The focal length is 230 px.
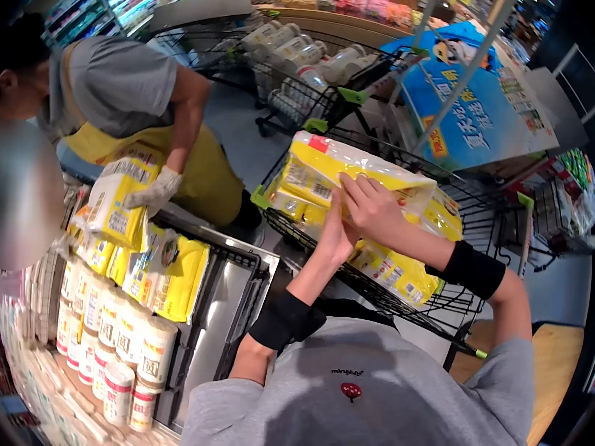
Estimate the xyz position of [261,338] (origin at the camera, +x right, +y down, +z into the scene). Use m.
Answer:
(-0.059, 0.189, 0.337)

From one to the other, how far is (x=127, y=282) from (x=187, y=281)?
22.6 cm

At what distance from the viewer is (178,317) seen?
0.56 metres

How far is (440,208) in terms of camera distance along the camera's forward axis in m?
0.72

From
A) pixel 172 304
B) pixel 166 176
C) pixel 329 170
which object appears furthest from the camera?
pixel 172 304

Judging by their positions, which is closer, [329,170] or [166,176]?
[329,170]

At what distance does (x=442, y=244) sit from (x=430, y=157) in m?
0.89

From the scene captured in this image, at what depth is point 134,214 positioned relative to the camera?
14.78 inches

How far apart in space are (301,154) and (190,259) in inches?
17.52

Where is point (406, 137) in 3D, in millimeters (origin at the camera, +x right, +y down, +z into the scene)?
(636, -499, 1162)

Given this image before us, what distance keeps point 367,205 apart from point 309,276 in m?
0.15

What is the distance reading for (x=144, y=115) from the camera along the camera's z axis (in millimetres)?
375

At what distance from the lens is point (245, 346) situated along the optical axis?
1.090 feet

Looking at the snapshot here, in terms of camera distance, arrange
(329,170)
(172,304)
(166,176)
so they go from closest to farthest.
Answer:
(329,170)
(166,176)
(172,304)

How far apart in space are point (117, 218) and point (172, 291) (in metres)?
0.31

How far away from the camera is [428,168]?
3.740ft

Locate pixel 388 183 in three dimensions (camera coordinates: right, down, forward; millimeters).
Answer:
(145, -62, 341)

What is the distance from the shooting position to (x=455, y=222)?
0.71m

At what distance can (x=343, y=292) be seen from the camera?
4.465 ft

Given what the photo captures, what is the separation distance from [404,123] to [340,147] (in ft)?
3.53

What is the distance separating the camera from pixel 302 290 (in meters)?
0.35

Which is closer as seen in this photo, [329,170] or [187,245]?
[329,170]
